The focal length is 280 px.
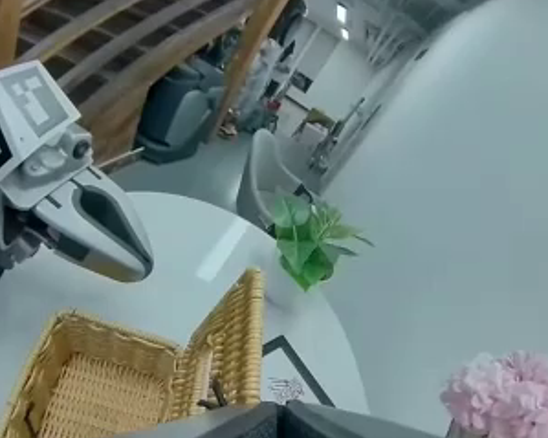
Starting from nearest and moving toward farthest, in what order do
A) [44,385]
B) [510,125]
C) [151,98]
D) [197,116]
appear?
[44,385]
[510,125]
[151,98]
[197,116]

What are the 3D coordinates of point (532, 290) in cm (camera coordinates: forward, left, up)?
(29.7, -36.7, -8.7)

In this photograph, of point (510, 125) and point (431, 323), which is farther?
point (510, 125)

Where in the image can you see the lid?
(233,345)

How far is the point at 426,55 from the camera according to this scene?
2.207 meters

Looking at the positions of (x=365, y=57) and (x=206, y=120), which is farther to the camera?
(x=365, y=57)

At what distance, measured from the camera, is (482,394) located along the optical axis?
11.2 centimetres

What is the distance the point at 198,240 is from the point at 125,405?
31.2 centimetres

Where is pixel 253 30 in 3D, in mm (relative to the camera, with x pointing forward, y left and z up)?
(2201, 175, 1607)

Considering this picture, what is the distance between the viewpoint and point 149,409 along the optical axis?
0.235 m

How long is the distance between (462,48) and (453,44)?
327 millimetres

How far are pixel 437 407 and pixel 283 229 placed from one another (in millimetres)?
363

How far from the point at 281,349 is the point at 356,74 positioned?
464.1 centimetres

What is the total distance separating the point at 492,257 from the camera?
407mm

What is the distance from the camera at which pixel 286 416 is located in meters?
0.090

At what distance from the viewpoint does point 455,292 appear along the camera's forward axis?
43.9 cm

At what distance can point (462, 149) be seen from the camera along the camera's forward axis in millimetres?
728

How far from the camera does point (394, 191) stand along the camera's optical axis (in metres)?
1.029
